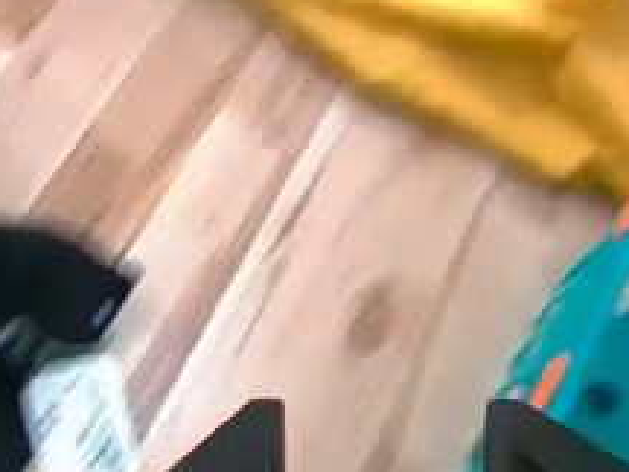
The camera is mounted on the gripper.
Input: Please report the distance between the lens and the point at (74, 246). Reply in plain English.
Output: Estimated at 0.384 m.
Input: Quick check: how far is the point at (569, 458) from the point at (531, 144)? Reply in plain English.
Output: Somewhere around 0.428 m.
Input: Measure the point at (601, 374) to the point at (74, 246), straight line. Reply in plain English.
Output: Looks like 0.261 m.
Input: How much is the distance from the point at (566, 339) to the point at (406, 272)? Reply in plain English.
Output: About 0.110 m apart.
